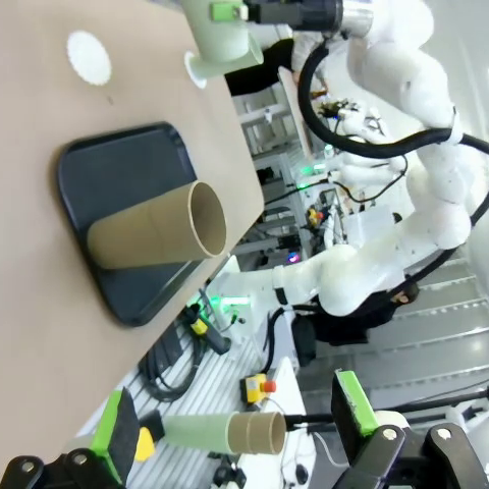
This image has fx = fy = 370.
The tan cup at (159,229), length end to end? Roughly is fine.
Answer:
close to 16 cm
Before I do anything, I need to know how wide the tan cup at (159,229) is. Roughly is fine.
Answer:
Roughly 7 cm.
